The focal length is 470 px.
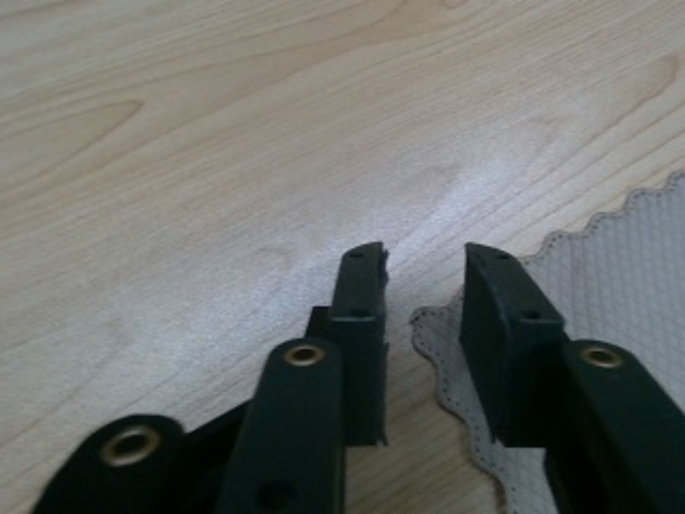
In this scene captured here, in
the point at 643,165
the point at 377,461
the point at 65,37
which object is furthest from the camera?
the point at 65,37

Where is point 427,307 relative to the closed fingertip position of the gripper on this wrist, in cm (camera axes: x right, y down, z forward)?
(0.2, 0.5, 0.0)

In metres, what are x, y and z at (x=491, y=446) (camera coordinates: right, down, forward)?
(0.033, 0.042, 0.099)

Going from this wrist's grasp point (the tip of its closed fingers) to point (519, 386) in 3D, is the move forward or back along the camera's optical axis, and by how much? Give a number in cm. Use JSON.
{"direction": "back", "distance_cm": 4.1}

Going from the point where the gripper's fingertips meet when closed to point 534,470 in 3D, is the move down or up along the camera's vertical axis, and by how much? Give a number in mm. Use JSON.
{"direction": "down", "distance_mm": 35}

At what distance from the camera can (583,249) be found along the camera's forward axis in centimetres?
11.6

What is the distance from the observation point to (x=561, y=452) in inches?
2.61

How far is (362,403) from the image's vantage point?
0.244 feet

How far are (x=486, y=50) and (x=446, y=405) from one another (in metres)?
0.11

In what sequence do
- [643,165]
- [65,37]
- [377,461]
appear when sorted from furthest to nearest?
1. [65,37]
2. [643,165]
3. [377,461]

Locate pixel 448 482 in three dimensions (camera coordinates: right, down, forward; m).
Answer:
(0.023, 0.049, 0.098)

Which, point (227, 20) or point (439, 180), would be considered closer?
point (439, 180)

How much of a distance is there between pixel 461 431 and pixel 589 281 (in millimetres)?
50

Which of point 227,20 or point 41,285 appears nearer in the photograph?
point 41,285

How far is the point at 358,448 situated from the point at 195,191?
7.8 centimetres

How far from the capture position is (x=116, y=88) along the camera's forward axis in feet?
0.47

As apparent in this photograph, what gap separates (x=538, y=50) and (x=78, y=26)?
14.5cm

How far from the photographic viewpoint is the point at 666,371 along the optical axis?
103 millimetres

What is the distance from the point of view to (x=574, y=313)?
11.0 centimetres

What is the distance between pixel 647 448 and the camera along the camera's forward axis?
0.161ft

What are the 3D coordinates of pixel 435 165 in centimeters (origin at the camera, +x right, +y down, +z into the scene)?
(2.6, -2.5, 12.7)

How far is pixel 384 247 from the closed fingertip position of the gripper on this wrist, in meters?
0.01

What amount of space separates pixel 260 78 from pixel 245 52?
0.45 inches

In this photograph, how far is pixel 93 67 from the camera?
146mm

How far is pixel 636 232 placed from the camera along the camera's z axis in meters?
0.12

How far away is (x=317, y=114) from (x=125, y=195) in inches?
2.24

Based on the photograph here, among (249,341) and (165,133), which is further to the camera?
(165,133)
